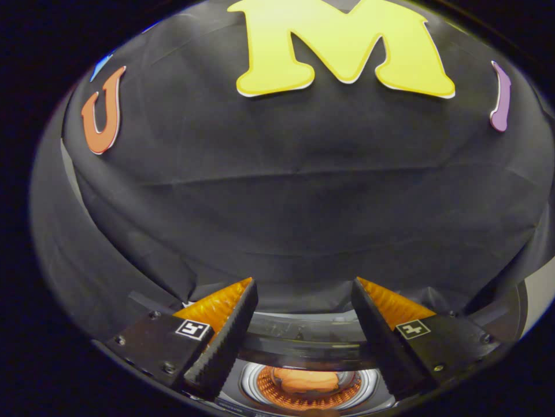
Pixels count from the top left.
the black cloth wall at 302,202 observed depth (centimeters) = 41
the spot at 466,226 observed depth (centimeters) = 36
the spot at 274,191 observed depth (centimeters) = 40
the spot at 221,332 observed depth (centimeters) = 7
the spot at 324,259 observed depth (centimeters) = 50
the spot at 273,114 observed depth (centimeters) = 28
